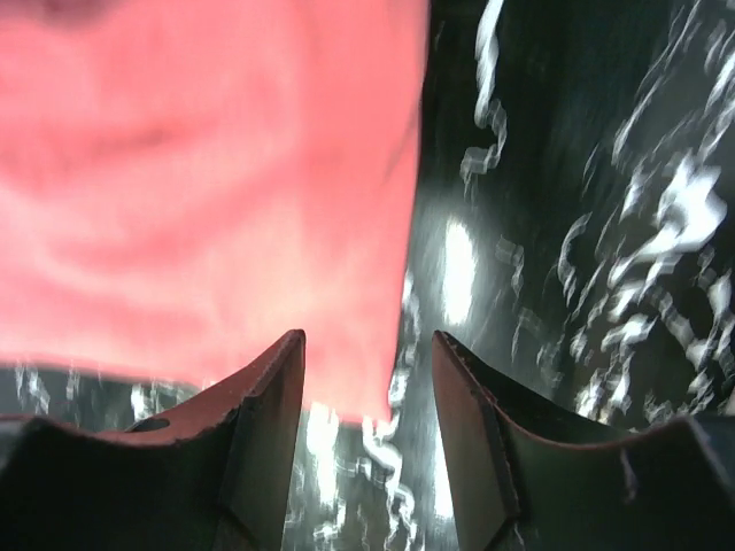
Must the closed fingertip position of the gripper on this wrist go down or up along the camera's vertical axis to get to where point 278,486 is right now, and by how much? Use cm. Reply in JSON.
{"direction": "down", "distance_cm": 2.9}

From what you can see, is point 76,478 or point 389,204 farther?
point 389,204

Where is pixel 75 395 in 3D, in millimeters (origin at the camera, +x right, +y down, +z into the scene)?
(-218, 85, 327)

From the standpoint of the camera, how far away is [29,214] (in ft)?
0.748

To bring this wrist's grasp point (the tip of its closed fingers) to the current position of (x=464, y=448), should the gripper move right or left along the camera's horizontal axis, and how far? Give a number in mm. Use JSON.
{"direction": "right", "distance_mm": 22}

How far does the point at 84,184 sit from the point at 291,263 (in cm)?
10.5

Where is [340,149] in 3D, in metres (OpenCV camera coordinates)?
(-0.014, -0.056, 0.194)

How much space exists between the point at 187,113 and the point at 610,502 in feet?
0.670

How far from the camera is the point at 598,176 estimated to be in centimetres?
19.1

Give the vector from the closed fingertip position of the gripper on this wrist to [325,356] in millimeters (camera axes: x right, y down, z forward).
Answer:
(-22, 20, 82)

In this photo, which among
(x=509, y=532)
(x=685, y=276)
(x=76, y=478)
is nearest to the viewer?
(x=76, y=478)

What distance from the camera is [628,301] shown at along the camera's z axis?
215 millimetres

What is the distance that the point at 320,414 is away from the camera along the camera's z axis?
0.951ft

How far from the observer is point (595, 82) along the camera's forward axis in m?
0.175

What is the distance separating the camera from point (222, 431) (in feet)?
0.230

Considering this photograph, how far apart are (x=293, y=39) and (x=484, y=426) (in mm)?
164

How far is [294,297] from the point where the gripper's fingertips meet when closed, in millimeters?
77

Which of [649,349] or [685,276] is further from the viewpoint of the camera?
[649,349]

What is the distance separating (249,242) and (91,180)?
0.263 ft

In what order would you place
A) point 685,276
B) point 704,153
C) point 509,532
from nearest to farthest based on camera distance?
1. point 509,532
2. point 704,153
3. point 685,276

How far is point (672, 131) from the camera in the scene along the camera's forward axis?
0.178m

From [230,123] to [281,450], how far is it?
5.61 inches

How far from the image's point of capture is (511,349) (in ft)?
0.789

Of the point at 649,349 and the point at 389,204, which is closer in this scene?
the point at 389,204

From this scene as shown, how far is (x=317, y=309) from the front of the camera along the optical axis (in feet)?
0.713

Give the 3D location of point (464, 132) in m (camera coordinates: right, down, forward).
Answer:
(0.040, -0.064, 0.193)

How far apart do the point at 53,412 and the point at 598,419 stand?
15.15 inches
